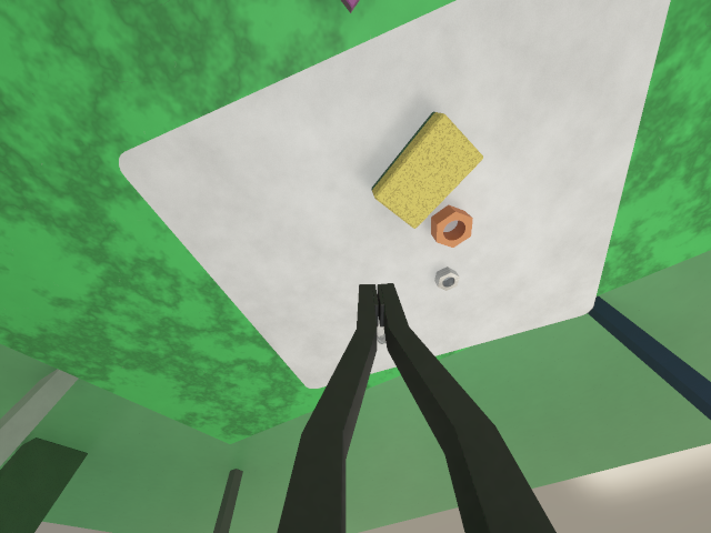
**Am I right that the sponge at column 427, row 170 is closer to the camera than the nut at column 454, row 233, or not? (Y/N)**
Y

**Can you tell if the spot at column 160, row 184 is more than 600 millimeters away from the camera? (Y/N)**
N

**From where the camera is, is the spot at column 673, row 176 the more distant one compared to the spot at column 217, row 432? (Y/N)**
N

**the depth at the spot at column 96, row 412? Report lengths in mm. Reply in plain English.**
Estimated at 1590 millimeters.

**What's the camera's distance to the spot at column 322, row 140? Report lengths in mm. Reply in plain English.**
It's roughly 239 millimeters from the lens.

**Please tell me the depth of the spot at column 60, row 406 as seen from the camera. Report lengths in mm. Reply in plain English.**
I'd say 1531 millimeters.

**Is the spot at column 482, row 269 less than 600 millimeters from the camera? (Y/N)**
Y

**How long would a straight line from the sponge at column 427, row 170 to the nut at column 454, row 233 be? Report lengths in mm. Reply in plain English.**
~92 millimeters

